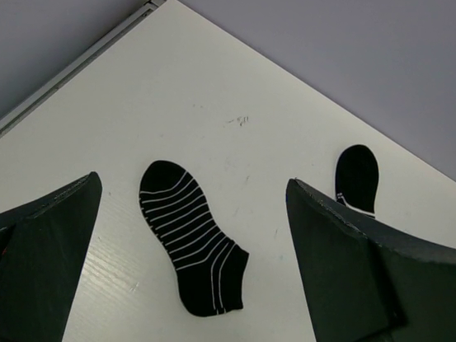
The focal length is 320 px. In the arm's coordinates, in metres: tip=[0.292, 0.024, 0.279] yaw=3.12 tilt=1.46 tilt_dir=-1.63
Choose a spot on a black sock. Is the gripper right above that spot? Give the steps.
Black sock: pixel (209, 263)
Spot straight below the gripper: (122, 281)
Offset right in the picture ≈ 0.102 m
Offset up in the picture ≈ 0.027 m
Picture right, in the arm's axes = (cos(yaw), sin(yaw)) = (cos(3.12), sin(3.12)) = (-1.000, 0.022)
Picture up, in the arm's axes = (-sin(yaw), cos(yaw)) = (-0.022, -1.000)
Move = offset right * picture right + offset up * picture up = 0.102 * (-1.000, 0.022) + 0.027 * (-0.022, -1.000) = (-0.103, -0.025) m
Goal = tip + move = (0.292, 0.024) + (-0.103, -0.025) = (0.189, -0.001) m
Length of the move = sqrt((-0.103)^2 + (-0.025)^2) = 0.106 m
Lined up (within 0.02 m)? 0.106 >= 0.02, so no
